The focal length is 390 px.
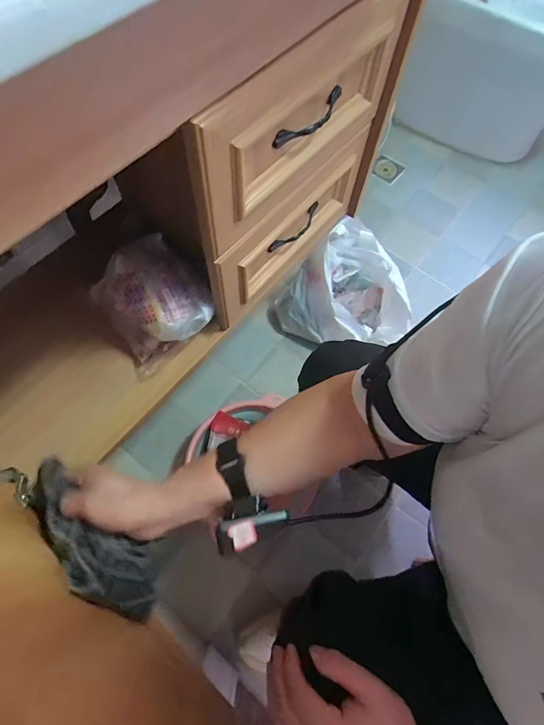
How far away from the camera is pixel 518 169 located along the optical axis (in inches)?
49.62

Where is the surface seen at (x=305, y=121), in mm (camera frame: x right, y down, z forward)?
(42, -298, 483)

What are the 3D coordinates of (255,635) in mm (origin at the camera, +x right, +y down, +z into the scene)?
(-31, 506, 724)

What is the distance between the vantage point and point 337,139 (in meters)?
0.56

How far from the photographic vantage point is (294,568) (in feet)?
2.73

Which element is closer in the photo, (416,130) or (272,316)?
(272,316)

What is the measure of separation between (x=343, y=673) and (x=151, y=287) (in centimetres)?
49.2

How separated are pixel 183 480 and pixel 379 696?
0.25m

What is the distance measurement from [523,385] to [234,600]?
755 millimetres

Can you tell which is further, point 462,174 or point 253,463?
point 462,174

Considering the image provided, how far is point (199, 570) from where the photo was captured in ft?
2.62

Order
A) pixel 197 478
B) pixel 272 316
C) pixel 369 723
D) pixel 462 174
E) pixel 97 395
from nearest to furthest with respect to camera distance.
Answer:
1. pixel 369 723
2. pixel 197 478
3. pixel 97 395
4. pixel 272 316
5. pixel 462 174

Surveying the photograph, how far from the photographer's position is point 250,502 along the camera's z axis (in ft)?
1.25

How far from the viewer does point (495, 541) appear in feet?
0.95

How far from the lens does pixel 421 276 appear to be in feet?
3.70

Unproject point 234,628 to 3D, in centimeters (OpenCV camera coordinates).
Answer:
(-7.4, 52.5, 77.1)

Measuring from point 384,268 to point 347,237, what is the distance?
0.366ft

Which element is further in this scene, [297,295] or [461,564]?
[297,295]

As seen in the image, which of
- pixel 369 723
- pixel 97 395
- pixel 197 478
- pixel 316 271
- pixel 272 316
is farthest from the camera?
pixel 272 316

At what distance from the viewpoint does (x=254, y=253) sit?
571 mm

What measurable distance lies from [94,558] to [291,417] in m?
0.24

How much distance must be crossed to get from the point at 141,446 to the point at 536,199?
55.92 inches

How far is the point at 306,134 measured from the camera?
461 mm
